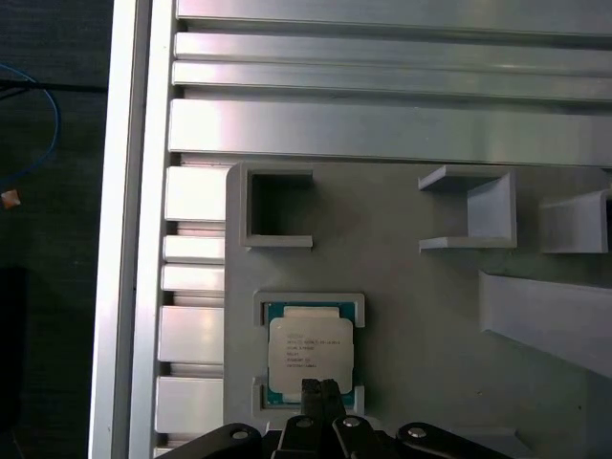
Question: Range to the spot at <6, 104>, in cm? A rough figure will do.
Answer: 108

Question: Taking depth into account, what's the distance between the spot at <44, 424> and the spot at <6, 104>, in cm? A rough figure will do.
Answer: 92

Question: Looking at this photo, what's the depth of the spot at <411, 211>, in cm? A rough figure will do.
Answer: 21

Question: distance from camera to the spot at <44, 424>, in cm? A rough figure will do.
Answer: 105

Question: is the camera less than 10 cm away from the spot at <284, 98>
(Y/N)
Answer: N

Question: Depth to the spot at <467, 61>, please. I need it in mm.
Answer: 220

